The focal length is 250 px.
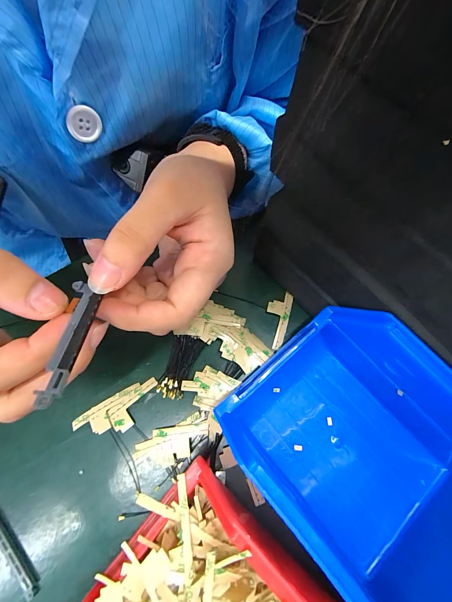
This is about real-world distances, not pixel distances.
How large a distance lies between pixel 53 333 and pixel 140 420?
104 mm

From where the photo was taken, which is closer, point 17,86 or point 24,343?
point 24,343

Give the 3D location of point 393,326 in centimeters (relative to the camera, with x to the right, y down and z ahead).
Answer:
(9.0, 1.4, 13.5)

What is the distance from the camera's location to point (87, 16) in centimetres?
11.8

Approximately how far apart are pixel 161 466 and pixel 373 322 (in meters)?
0.164

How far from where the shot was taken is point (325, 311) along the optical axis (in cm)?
17.4

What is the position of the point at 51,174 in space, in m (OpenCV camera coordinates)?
(-0.138, -0.100, 0.199)

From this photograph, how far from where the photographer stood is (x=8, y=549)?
0.503 ft

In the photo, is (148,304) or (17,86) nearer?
(148,304)

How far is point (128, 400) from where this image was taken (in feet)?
0.603

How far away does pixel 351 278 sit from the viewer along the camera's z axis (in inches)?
6.20

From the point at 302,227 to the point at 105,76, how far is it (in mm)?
147

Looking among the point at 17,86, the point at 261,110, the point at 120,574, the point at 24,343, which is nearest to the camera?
the point at 24,343

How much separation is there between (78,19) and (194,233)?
11.0 centimetres

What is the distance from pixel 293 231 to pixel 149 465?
18.9 cm

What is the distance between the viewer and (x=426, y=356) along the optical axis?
0.129 metres

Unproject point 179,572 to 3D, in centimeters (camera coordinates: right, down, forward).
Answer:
(-2.3, 13.4, 12.4)

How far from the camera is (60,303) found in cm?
11.2

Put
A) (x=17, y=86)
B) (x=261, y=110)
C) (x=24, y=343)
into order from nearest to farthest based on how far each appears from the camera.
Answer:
(x=24, y=343), (x=17, y=86), (x=261, y=110)

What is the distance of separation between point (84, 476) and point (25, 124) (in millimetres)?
241

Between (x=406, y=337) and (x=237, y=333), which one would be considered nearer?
(x=406, y=337)

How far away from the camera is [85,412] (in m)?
0.180

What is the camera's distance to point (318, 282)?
0.591 feet
